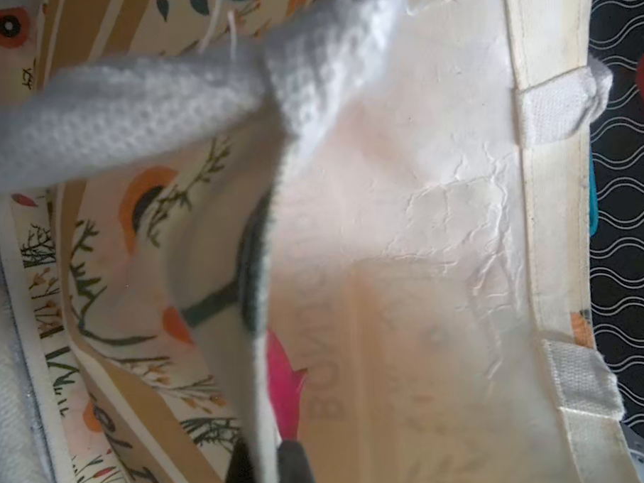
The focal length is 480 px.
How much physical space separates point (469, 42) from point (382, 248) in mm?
126

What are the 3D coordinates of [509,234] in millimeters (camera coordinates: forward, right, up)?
(298, 112, 4)

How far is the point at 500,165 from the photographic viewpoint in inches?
11.14

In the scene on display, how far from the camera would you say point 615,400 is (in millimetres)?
265

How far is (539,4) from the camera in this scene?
0.695 feet

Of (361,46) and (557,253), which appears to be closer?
(361,46)

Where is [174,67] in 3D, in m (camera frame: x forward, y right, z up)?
(0.059, -0.019, 0.021)

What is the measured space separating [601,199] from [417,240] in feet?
2.044

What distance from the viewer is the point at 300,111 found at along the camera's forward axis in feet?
0.190

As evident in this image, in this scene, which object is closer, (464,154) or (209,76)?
(209,76)

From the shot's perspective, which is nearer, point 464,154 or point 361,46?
point 361,46

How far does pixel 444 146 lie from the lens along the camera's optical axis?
282 millimetres

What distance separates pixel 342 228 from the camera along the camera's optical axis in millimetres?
303

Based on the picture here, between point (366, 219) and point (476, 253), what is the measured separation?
71 millimetres

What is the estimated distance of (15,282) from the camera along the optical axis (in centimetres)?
26.0

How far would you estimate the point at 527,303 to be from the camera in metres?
0.301

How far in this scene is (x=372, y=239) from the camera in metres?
0.310

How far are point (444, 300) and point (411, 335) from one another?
3.0 cm

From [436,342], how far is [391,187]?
3.68 inches

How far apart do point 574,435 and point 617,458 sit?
2.3 centimetres

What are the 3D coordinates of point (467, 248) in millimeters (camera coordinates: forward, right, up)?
(307, 90, -3)
